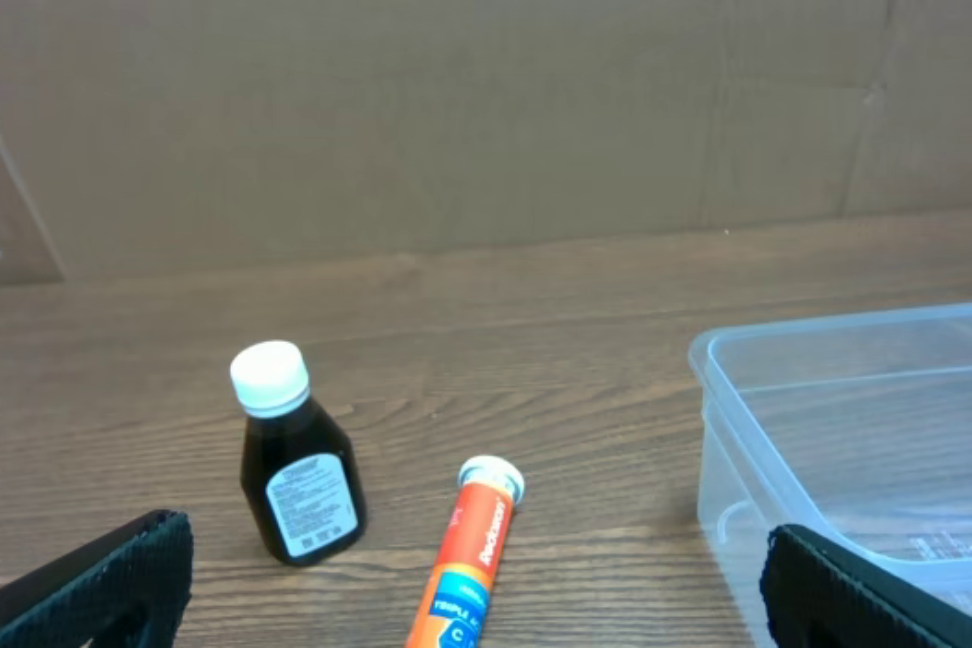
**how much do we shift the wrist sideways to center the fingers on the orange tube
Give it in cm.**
0.7 cm left.

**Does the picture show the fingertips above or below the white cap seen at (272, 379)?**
Below.

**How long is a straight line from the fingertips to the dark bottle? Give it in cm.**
About 19.0 cm.

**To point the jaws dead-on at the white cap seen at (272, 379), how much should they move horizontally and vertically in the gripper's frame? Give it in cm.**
8.5 cm left and 5.5 cm down.

